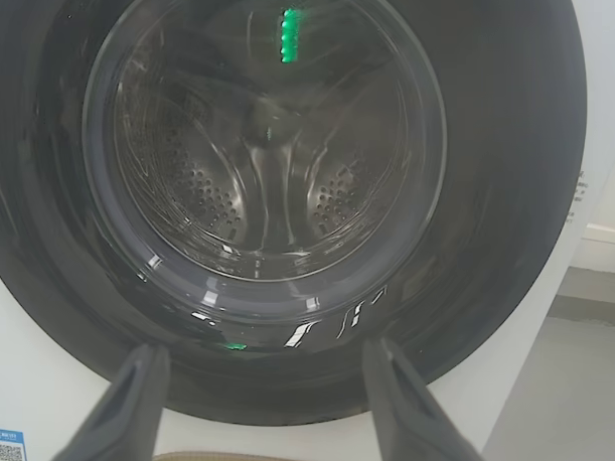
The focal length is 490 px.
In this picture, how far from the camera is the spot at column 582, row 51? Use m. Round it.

0.37

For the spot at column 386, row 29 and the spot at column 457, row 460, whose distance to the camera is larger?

spot at column 386, row 29

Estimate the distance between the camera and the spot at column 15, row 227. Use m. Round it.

0.41

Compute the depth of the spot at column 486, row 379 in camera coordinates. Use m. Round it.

0.52

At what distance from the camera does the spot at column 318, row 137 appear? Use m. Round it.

0.47

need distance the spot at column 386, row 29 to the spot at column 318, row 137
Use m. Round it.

0.11

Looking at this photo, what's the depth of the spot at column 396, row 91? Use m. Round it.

0.43

